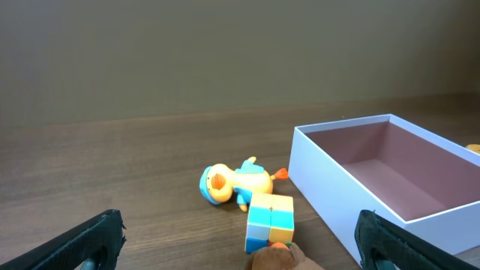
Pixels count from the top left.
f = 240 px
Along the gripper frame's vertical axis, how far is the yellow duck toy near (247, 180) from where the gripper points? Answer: Down 12.5 cm
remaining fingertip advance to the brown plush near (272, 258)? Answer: 7.0 cm
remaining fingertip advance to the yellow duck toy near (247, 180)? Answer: 19.6 cm
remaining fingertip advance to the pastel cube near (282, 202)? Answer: 15.1 cm
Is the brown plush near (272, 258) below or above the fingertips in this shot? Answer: Below
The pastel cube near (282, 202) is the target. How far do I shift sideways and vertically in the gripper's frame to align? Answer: Right 4.9 cm, down 12.3 cm
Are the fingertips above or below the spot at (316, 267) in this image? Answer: Above
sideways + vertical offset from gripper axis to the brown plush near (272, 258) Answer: Right 2.8 cm, down 11.4 cm
